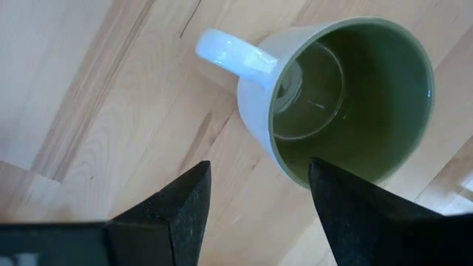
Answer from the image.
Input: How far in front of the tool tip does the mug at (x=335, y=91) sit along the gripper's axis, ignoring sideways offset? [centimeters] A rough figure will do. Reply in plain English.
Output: Measured along the approach axis, the fingertips are short of the mug at (x=335, y=91) by 11cm.
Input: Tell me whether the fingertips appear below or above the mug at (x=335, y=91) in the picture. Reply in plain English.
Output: The fingertips appear below the mug at (x=335, y=91) in the picture.
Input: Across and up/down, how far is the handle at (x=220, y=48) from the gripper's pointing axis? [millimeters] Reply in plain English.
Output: The in-plane displacement from the gripper axis to the handle at (x=220, y=48) amounts to 18mm to the left and 53mm up.
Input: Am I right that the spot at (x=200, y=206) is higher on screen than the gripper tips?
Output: No.
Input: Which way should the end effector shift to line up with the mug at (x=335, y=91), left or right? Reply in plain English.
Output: The lateral correction needed for the mug at (x=335, y=91) is to the right.
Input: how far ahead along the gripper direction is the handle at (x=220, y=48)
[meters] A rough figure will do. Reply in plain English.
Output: The approach-axis offset between the TCP and the handle at (x=220, y=48) is 0.03m.
